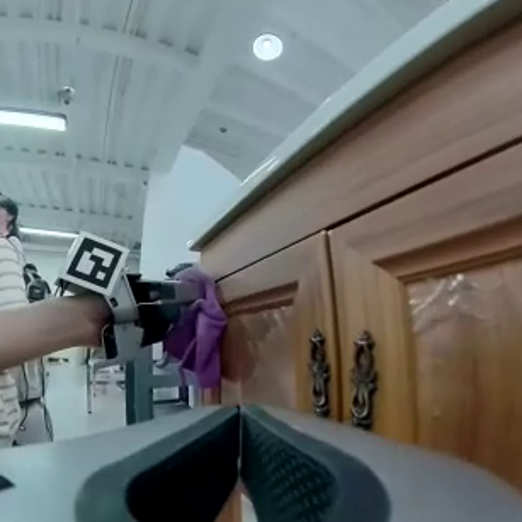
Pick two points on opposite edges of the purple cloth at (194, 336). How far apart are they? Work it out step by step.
Physical size ≈ 15.2 cm
Edges: (190, 373), (202, 272)
Size in the image = √((202 − 190)² + (373 − 272)²) = 102 px
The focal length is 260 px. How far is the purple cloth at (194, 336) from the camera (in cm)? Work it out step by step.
Distance from the camera = focal length × physical size / size in the image = 260 × 15.2 / 102 = 38.7 cm
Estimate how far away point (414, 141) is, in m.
0.136
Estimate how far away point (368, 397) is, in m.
0.148
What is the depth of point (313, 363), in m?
0.195
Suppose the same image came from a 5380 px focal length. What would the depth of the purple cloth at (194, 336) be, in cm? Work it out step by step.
Distance from the camera = focal length × physical size / size in the image = 5380 × 15.2 / 102 = 801.7 cm
